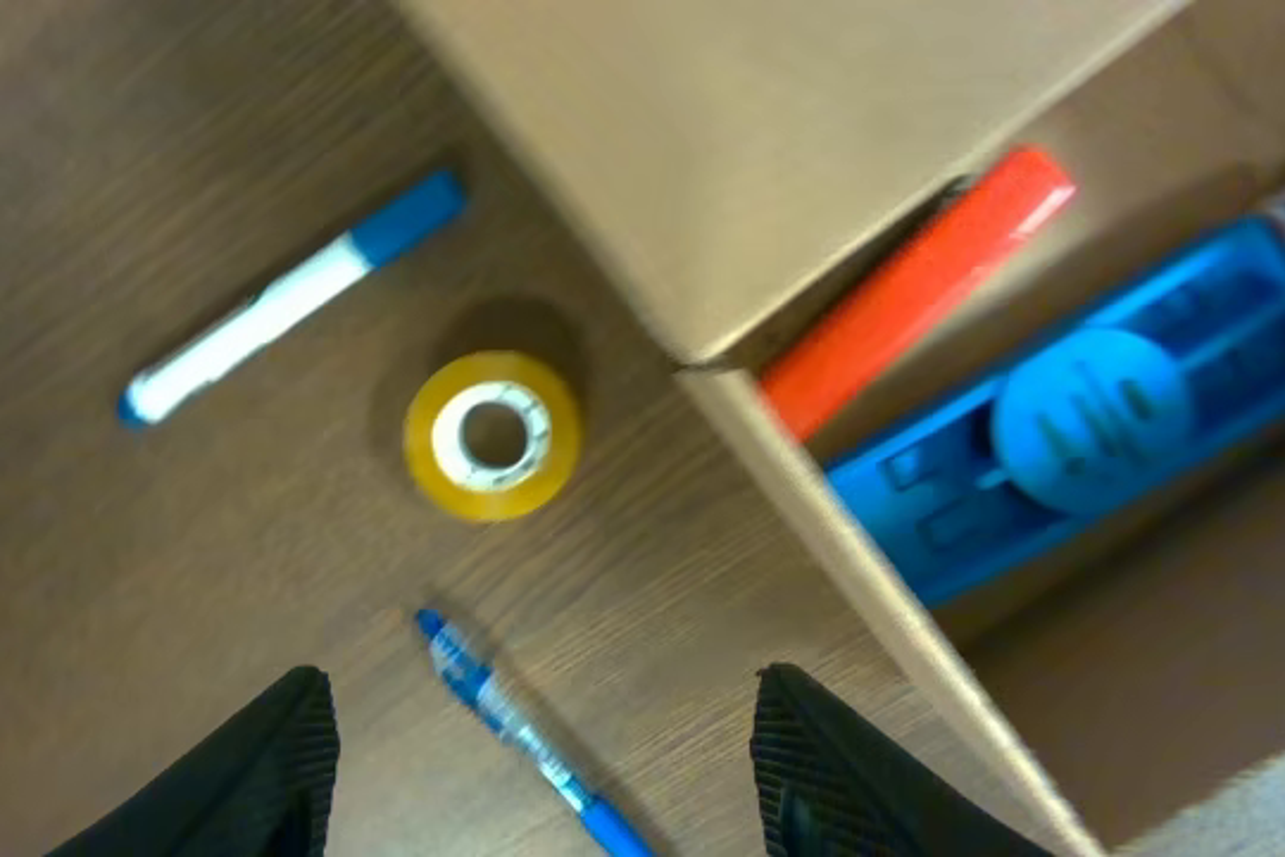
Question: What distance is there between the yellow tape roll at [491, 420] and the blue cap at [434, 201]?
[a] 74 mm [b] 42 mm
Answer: a

